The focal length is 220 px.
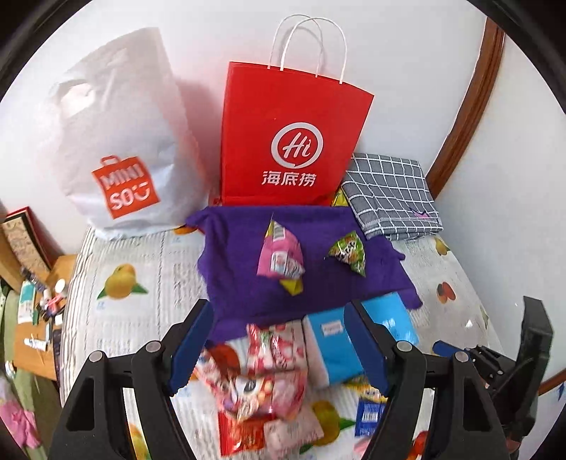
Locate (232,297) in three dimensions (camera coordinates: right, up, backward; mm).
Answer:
(-61, -68, -277)

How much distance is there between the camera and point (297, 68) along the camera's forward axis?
0.30m

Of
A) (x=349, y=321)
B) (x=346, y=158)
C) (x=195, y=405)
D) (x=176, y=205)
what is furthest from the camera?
(x=346, y=158)

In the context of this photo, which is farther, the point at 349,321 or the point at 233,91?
the point at 233,91

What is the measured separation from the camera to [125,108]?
0.517ft

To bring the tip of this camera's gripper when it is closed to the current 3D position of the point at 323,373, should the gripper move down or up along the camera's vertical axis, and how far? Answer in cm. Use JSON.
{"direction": "down", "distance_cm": 10.5}

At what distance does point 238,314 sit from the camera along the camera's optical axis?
0.835ft

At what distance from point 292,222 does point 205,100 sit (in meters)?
0.28

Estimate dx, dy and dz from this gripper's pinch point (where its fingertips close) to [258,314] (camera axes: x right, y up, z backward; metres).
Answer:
(-0.026, -0.053, -0.137)

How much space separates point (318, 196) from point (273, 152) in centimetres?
13.8

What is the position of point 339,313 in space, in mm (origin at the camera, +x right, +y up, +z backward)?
(73, -82, -249)

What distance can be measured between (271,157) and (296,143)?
4.5 centimetres

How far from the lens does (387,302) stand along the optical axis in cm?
27.1

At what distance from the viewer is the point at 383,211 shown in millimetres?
418

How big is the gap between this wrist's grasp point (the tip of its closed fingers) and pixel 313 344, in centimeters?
13.0

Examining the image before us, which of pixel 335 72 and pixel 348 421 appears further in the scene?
pixel 335 72

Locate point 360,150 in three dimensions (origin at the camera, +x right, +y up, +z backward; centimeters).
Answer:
(20.7, 24.1, -48.8)

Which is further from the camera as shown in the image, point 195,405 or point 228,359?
point 228,359

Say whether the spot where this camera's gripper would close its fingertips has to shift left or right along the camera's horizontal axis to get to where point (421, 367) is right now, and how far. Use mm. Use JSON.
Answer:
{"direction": "right", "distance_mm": 52}

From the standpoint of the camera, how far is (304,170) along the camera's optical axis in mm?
356

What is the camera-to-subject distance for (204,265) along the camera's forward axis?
0.958ft

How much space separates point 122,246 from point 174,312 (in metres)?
0.17

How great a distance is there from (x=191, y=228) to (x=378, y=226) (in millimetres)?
349

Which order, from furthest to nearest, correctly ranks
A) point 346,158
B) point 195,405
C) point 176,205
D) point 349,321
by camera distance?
point 346,158 → point 176,205 → point 195,405 → point 349,321

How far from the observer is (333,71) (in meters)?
0.32

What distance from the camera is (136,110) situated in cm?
16.8

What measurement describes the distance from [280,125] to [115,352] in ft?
1.28
